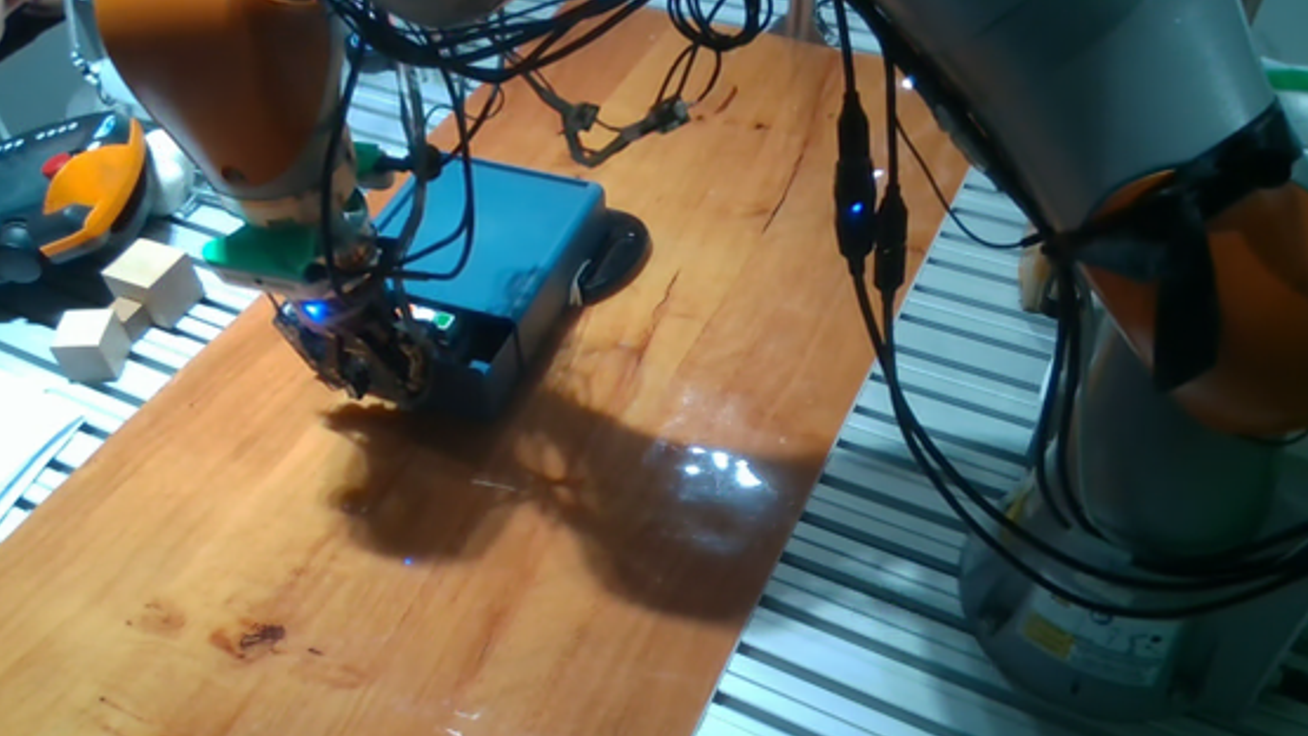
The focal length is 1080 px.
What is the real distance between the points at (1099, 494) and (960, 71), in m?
0.30
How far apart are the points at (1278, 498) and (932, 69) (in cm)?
35.5
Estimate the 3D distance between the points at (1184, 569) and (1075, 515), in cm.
6.9
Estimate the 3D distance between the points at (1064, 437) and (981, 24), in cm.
30.9
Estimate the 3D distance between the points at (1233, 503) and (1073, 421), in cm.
10.2
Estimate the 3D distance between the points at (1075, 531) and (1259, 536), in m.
0.10
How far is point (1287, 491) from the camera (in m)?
0.66
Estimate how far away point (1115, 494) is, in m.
0.67
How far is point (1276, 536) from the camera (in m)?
0.66
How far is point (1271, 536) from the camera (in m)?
0.66
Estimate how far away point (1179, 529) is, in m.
0.65
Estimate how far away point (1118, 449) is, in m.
0.67
